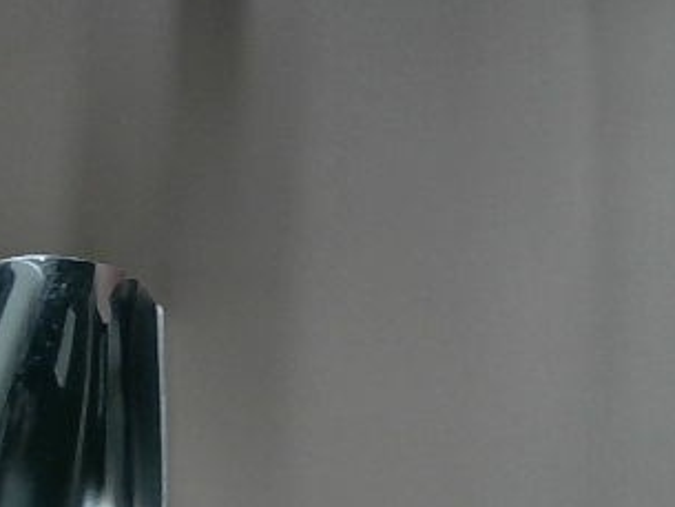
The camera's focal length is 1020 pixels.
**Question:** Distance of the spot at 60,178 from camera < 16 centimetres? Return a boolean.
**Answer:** False

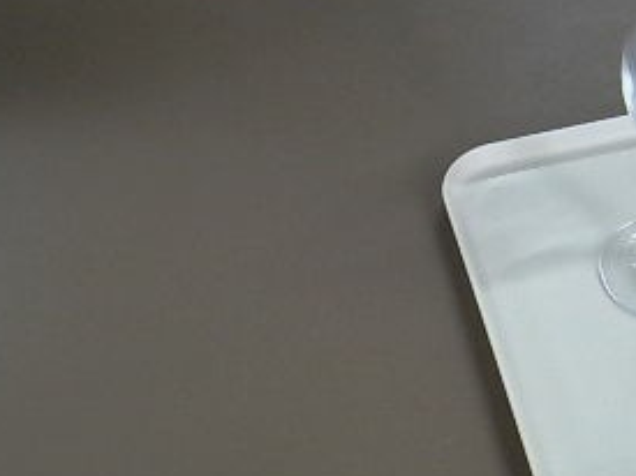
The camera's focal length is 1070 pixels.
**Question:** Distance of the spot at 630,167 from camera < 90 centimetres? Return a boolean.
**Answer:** True

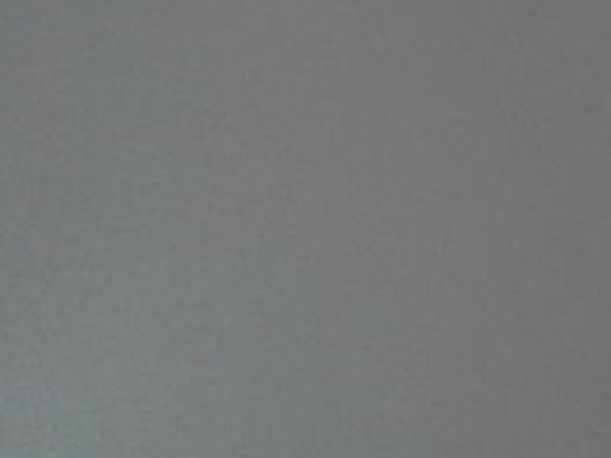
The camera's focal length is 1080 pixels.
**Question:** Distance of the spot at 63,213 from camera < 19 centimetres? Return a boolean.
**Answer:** False

